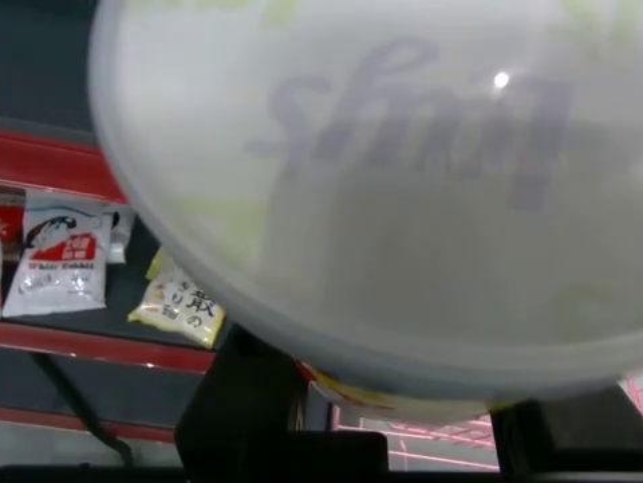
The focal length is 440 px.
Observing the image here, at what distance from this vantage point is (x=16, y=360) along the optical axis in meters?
1.029

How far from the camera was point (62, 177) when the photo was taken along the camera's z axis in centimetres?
32.4

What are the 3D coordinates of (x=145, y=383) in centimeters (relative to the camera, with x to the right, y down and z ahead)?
(-39.3, 31.8, 101.5)

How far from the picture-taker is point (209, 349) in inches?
26.33

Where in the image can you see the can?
(449, 200)

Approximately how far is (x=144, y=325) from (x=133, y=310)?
0.102ft

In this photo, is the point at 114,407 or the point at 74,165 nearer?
the point at 74,165

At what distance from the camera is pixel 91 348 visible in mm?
692

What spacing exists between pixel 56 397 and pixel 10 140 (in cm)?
87.0

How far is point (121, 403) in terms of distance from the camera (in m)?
0.995

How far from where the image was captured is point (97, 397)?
3.270 feet

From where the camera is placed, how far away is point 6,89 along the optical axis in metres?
0.337

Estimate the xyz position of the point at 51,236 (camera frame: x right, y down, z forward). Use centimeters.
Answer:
(-40.9, -0.7, 69.8)

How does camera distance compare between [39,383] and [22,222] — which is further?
[39,383]

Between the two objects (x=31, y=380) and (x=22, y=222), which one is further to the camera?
(x=31, y=380)

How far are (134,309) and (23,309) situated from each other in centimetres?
15.3

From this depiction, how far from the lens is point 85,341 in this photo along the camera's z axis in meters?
0.682

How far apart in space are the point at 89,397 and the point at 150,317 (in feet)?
1.557
